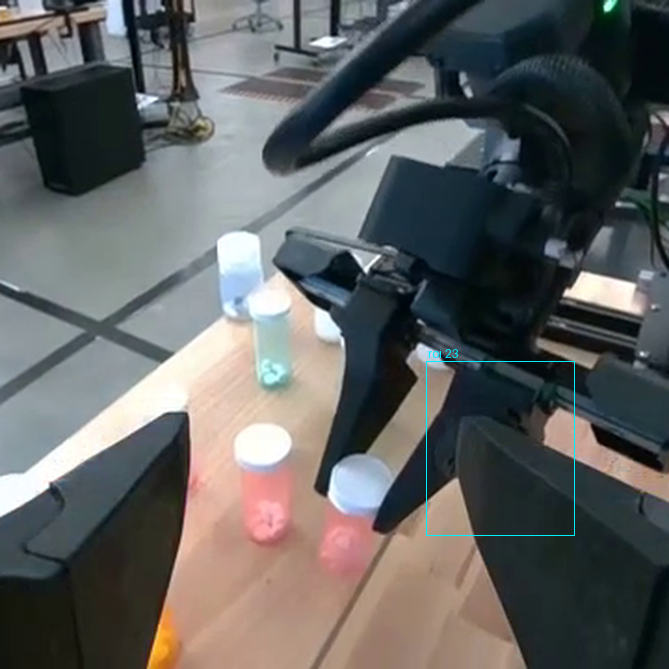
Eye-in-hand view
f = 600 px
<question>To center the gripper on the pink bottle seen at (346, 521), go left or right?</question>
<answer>right</answer>
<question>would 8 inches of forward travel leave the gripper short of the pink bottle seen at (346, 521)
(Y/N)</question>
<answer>N</answer>
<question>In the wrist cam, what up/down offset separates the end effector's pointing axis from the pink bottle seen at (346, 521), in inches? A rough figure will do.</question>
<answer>down by 4</answer>
